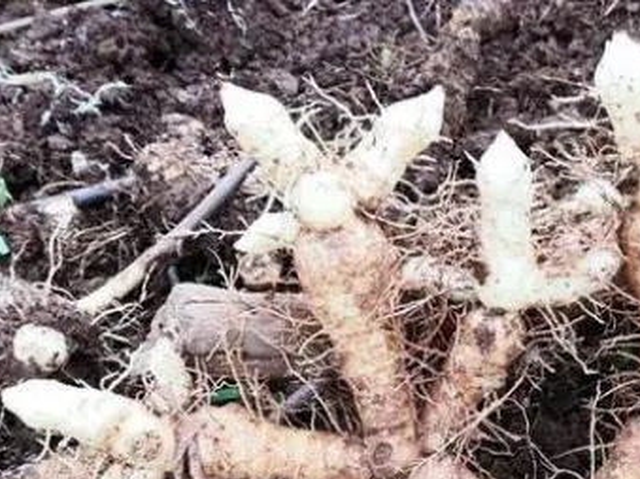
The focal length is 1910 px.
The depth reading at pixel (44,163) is 74 cm.
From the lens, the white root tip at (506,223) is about 60 cm away.
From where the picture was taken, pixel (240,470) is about 63 cm away.
